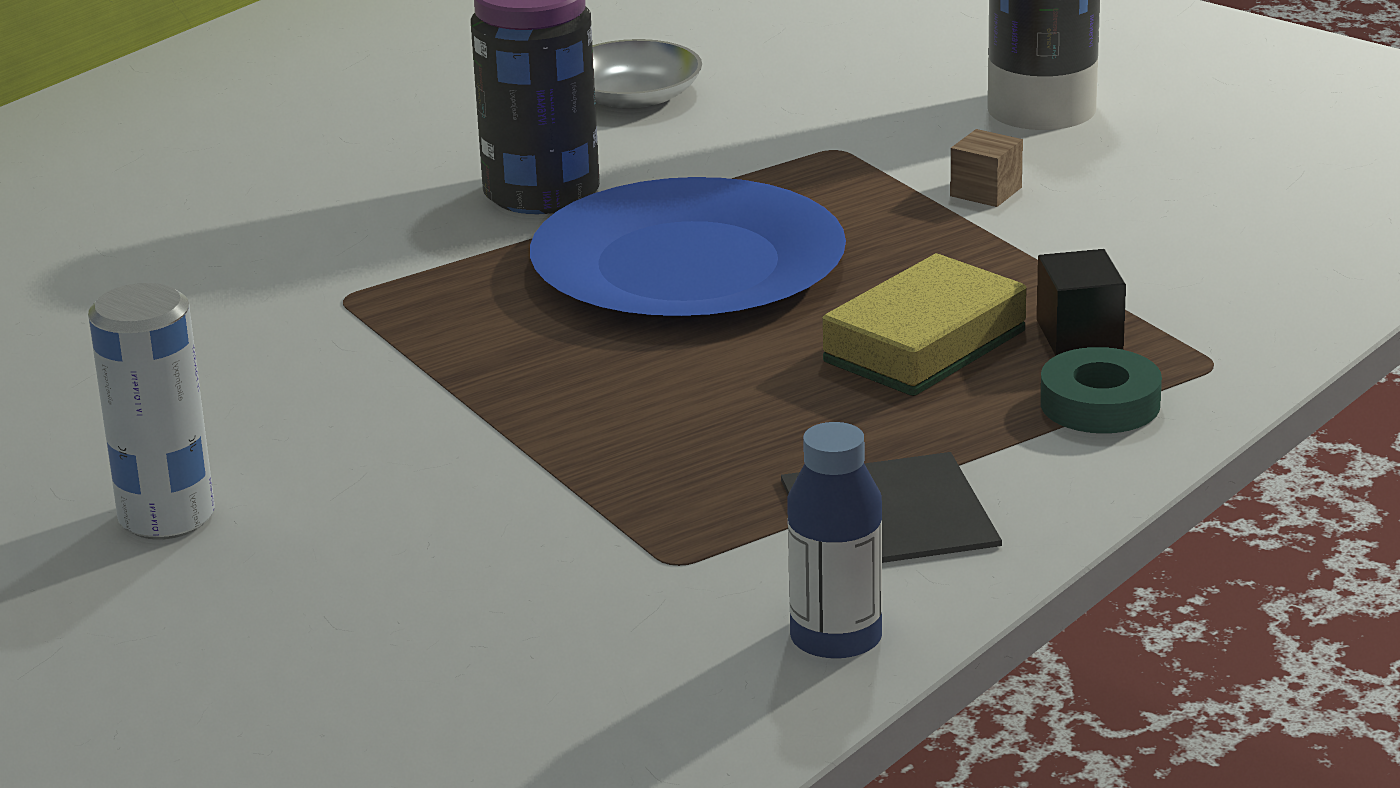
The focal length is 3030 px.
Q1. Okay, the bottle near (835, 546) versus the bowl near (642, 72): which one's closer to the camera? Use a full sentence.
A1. Of the bottle near (835, 546) and the bowl near (642, 72), the one in front from the camera's view is the bottle.

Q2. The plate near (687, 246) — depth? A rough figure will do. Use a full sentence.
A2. The photo places the plate near (687, 246) at a depth of 1.9 m.

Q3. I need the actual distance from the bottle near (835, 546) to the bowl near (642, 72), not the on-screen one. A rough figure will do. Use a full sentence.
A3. The straight-line distance between the bottle near (835, 546) and the bowl near (642, 72) is 0.8 m.

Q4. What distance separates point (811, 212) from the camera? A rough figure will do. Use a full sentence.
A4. Point (811, 212) is at a depth of 2.0 m.

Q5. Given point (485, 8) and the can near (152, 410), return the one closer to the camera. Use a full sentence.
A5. Comparing point (485, 8) with the can near (152, 410), the nearer to the camera is the can near (152, 410).

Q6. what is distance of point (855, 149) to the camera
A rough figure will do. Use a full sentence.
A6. The distance between the lens and point (855, 149) is 2.1 m.

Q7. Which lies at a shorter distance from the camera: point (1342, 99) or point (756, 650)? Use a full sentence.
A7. Between point (1342, 99) and point (756, 650), the lens is nearest to point (756, 650).

